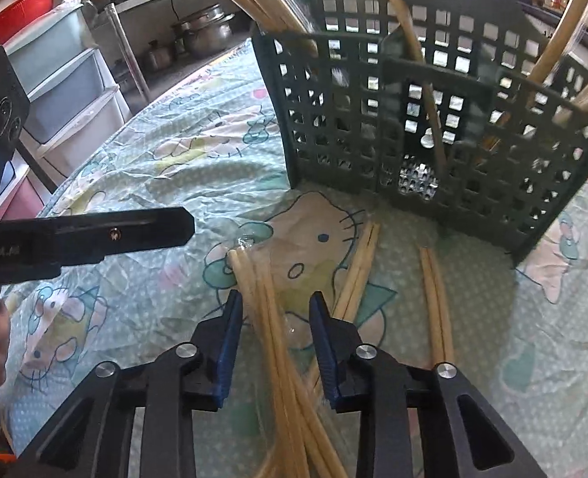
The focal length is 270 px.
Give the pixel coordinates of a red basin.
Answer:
(16,13)

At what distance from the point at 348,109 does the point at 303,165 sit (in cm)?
5.8

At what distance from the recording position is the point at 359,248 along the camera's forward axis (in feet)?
0.491

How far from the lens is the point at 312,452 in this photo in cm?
8.9

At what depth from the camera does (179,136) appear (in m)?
0.250

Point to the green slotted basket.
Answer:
(433, 127)

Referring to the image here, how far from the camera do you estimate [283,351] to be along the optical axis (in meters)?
0.116

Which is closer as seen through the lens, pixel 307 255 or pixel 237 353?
pixel 237 353

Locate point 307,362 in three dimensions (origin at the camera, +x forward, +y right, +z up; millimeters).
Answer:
(120, 7, -58)

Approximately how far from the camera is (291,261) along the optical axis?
0.152 m

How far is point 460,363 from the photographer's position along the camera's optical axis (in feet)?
0.348

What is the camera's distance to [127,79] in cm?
73.2

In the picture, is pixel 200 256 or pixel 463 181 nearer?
pixel 463 181

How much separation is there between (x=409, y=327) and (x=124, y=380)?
0.401 ft

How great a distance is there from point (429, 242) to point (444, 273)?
2.1cm

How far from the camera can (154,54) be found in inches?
31.78

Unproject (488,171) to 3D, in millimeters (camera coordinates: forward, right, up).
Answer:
(106, 96, 32)

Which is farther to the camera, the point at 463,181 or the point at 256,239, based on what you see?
the point at 256,239
